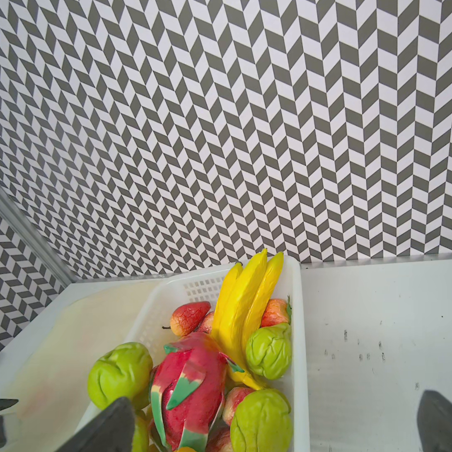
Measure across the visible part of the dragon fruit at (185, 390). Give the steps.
True size ~ 8.6 cm
Opposite edges: (154, 376), (222, 407)
Size in the image = sqrt((222 - 154)**2 + (407 - 376)**2) = 75 px
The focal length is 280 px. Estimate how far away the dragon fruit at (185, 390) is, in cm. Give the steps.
Distance from the camera = focal length * true size / size in the image = 280 * 8.6 / 75 = 32.1 cm
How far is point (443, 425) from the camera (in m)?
0.080
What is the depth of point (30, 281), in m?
0.799
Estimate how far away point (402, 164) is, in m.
0.449
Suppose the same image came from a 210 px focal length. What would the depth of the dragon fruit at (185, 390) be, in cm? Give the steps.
Distance from the camera = focal length * true size / size in the image = 210 * 8.6 / 75 = 24.1 cm
